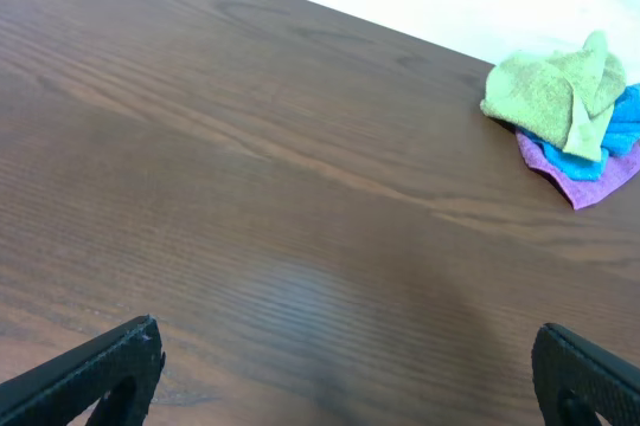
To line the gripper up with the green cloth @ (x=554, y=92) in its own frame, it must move 19 mm up.
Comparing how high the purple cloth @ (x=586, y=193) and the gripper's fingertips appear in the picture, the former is higher.
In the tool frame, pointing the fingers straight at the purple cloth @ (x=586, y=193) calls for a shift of 243 mm right and 73 mm down.
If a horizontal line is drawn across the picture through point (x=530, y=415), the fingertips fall above it.
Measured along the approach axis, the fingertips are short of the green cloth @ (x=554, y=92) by 340 mm.
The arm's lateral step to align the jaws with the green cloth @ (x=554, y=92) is 215 mm right.
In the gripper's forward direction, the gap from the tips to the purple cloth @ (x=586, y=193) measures 289 mm.
